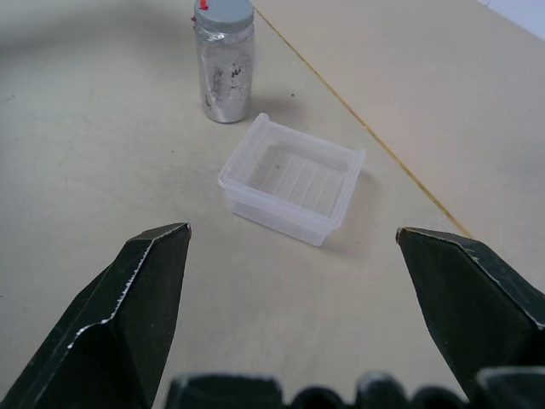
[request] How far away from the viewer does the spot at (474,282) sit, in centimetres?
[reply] 6.9 cm.
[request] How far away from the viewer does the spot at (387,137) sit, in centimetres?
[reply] 36.8 cm.
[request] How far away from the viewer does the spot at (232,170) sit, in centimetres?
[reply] 29.8 cm.
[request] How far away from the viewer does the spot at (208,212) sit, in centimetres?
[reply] 29.2 cm.
